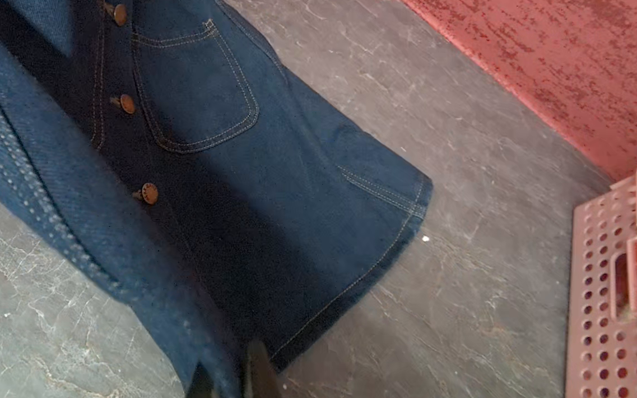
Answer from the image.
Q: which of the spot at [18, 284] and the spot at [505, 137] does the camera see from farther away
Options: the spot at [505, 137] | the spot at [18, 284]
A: the spot at [505, 137]
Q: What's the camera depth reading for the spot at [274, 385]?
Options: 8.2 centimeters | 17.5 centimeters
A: 8.2 centimeters
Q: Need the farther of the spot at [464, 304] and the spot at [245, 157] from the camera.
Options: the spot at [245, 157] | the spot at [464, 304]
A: the spot at [464, 304]
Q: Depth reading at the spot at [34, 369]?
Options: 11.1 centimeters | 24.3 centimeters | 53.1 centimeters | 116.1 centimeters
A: 24.3 centimeters
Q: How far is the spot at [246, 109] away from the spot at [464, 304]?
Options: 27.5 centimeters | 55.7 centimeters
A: 27.5 centimeters
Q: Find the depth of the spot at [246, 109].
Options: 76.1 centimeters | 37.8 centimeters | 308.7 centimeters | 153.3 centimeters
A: 37.8 centimeters
